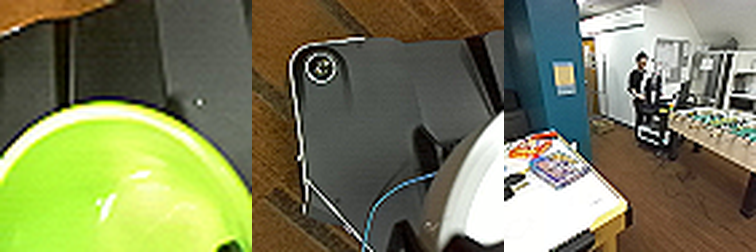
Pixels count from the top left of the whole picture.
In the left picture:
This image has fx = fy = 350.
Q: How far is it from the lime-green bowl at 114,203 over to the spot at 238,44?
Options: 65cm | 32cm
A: 32cm
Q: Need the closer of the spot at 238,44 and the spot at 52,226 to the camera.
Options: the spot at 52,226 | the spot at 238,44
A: the spot at 52,226
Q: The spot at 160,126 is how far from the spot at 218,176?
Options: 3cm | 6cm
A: 3cm
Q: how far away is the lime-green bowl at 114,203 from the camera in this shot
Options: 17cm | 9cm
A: 17cm
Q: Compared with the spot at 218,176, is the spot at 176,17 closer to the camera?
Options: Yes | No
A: No
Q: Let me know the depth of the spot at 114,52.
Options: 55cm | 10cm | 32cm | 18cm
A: 55cm
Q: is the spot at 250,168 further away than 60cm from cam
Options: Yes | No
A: No
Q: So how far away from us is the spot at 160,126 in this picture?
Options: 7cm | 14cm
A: 14cm
